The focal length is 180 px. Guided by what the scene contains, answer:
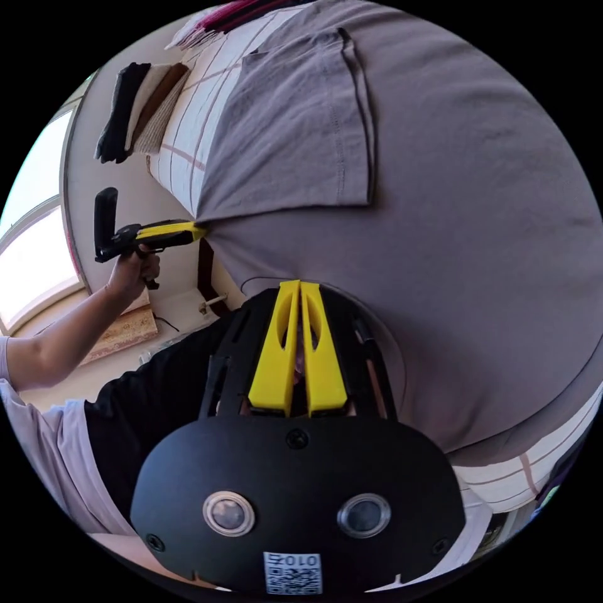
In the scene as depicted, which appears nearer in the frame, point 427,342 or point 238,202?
point 427,342

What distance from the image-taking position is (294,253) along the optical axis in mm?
137

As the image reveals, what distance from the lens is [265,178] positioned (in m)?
0.12

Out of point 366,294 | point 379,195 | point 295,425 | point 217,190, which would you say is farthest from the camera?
point 217,190

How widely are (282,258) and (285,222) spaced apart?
0.101 feet

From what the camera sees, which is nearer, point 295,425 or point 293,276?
point 295,425

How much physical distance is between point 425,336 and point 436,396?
0.174 feet

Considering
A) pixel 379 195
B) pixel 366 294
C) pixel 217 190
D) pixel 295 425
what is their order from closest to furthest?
1. pixel 295 425
2. pixel 379 195
3. pixel 366 294
4. pixel 217 190

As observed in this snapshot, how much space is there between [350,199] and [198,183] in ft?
0.71

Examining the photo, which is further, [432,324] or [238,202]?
[238,202]

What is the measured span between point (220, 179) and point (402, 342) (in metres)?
0.23

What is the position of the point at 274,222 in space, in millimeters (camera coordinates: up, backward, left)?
(71, -136, 22)

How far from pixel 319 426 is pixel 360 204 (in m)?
0.11

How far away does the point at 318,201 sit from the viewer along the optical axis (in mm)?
105

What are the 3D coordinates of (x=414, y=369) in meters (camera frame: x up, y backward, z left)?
(-0.044, -0.107, -0.082)

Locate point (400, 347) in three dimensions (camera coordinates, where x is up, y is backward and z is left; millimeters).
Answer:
(-27, -109, -69)

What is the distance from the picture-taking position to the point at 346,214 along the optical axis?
0.10 metres

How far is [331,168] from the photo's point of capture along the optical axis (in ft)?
0.30

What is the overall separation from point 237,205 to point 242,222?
0.060 feet

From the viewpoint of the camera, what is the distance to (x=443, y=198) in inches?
2.52

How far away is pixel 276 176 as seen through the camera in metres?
0.12

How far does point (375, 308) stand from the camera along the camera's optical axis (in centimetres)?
11.1

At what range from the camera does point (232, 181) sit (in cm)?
14.1
